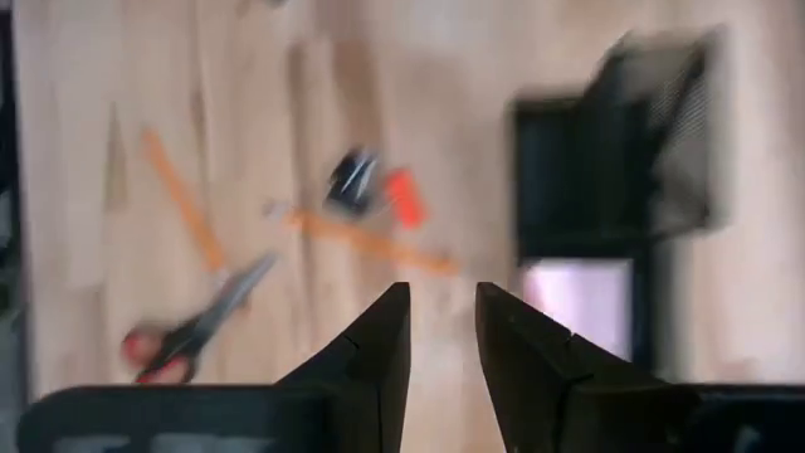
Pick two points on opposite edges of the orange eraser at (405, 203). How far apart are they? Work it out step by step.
Real size ≈ 4.9 cm
Edges: (394, 172), (414, 226)
Size in pixels = √((414 - 394)² + (226 - 172)²) = 58 px
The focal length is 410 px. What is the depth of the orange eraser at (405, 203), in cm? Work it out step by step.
Distance from the camera = focal length × real size / size in pixels = 410 × 4.9 / 58 = 34.6 cm
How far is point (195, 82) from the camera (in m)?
0.395
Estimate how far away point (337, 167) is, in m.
0.347
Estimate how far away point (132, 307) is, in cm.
40.1
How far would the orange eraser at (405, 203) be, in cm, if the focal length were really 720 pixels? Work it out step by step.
Distance from the camera = focal length × real size / size in pixels = 720 × 4.9 / 58 = 60.8 cm
